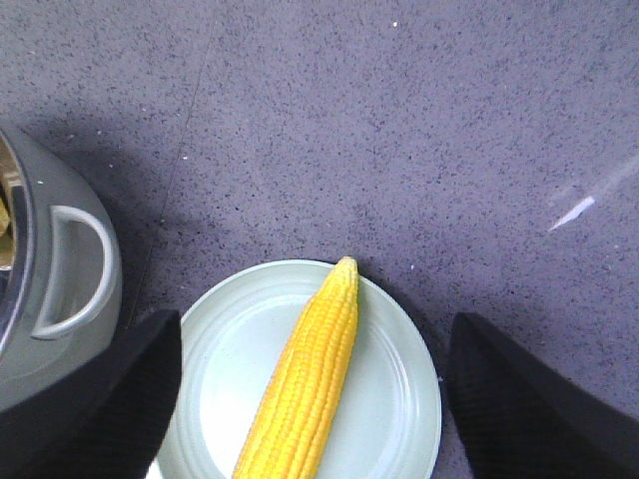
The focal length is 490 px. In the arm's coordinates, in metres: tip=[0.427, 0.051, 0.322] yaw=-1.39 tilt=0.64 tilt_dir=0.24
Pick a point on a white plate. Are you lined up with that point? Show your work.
White plate: pixel (236, 329)
Spot straight below the gripper: (324, 355)
Gap right in the image ≈ -0.067 m
Gap up in the image ≈ 0.018 m
Image right, in the arm's axes = (cos(yaw), sin(yaw)) = (cos(-1.39), sin(-1.39)) = (0.180, -0.984)
Image up, in the arm's axes = (-sin(yaw), cos(yaw)) = (0.984, 0.180)
Move = gap right × image right + gap up × image up = -0.067 × (0.180, -0.984) + 0.018 × (0.984, 0.180) = (0.006, 0.069) m
New position = tip + move = (0.427, 0.051) + (0.006, 0.069) = (0.433, 0.120) m
Length of the move = √(0.006² + 0.069²) = 0.069 m
Lined up (within 0.02 m)? 0.069 ≥ 0.02, so no
